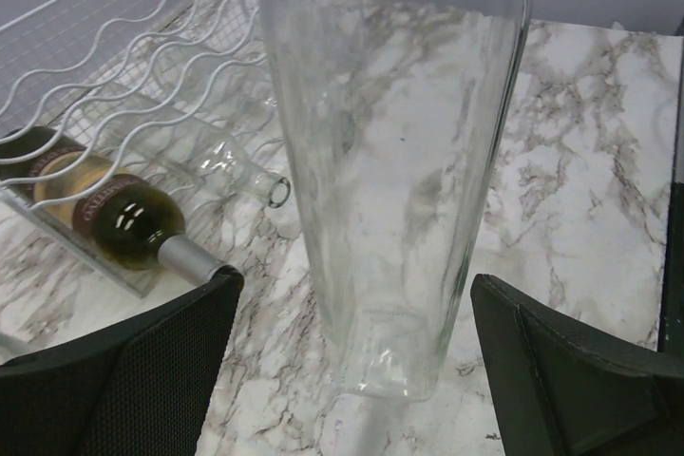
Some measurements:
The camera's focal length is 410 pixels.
Q1. In the camera image, with column numbers increasing leftward, does the silver cap at (183,256) have a larger or smaller column number than the gripper?
A) smaller
B) larger
A1. B)

Q2. Turning the image 90 degrees counterclockwise, in which half would the wine bottle at (127,218) land, bottom or top?
A) bottom
B) top
A2. A)

Q3. If the robot turned its wrist camera as little as possible so that the wine bottle at (127,218) just slipped out of view, would it turn left or right?
A) right
B) left
A3. A)

